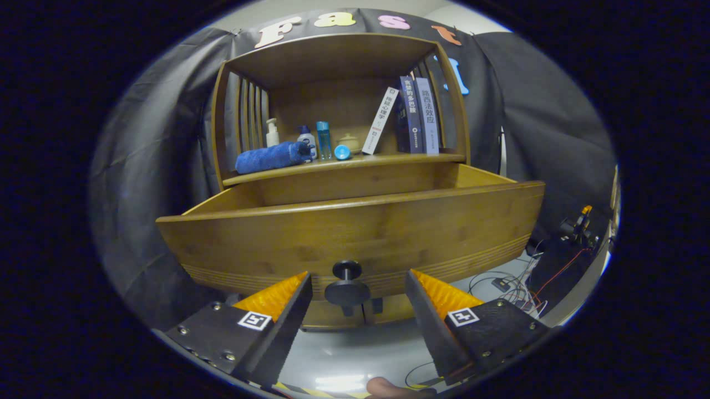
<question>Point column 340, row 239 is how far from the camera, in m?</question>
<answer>Its depth is about 0.140 m.</answer>
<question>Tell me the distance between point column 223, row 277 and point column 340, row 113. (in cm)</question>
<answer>My estimate is 65.5 cm.</answer>
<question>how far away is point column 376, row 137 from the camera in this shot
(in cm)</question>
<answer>46.8 cm or so.</answer>
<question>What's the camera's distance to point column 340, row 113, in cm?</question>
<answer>Its depth is about 58.2 cm.</answer>
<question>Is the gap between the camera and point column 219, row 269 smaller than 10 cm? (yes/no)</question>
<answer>No</answer>
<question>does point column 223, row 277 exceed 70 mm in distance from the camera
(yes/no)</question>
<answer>Yes</answer>
